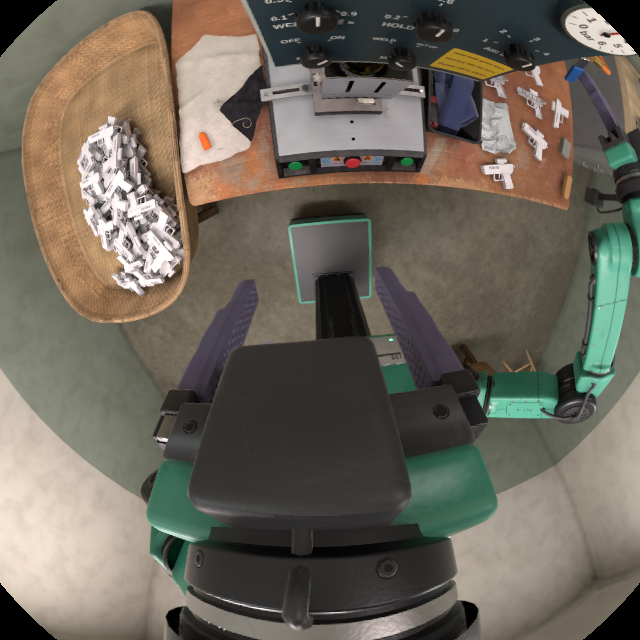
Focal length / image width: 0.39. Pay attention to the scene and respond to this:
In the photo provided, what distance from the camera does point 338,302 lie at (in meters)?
1.01

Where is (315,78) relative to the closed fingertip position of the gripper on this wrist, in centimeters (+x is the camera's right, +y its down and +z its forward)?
(-0.6, -48.5, 18.5)

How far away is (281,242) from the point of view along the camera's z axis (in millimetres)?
1390

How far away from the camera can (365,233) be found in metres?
1.13

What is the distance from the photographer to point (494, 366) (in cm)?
206.5

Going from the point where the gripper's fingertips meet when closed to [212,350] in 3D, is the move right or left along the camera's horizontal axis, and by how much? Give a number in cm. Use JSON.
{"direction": "left", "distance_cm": 4.4}

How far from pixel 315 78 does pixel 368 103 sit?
0.13m

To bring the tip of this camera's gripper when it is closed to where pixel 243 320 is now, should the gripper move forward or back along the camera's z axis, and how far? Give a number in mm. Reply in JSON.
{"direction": "back", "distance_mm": 32}

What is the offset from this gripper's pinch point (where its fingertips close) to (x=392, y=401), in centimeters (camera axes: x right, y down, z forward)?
(2.2, 4.6, -10.6)

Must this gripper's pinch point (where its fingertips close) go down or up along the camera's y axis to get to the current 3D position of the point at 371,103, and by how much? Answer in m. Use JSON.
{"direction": "up", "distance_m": 0.436}

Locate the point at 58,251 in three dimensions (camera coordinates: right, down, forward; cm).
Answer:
(-117.8, -30.9, 64.7)

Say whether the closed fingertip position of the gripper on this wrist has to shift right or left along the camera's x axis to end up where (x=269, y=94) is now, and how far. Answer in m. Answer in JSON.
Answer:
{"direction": "left", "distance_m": 0.106}

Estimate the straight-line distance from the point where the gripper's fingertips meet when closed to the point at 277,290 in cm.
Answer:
143.5

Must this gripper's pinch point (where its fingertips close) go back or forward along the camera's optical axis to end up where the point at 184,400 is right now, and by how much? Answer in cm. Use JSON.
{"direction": "back", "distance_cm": 9.1}

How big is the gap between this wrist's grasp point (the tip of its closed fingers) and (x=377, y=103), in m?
0.51

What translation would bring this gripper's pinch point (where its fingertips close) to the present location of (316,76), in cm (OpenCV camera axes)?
(-0.4, -48.2, 17.7)

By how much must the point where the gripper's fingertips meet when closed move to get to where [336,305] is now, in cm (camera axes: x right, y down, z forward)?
(6.9, -3.3, 82.7)

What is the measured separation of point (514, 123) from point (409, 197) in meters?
0.82

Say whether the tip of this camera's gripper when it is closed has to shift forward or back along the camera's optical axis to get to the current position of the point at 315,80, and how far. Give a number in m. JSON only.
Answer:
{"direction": "forward", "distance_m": 0.187}
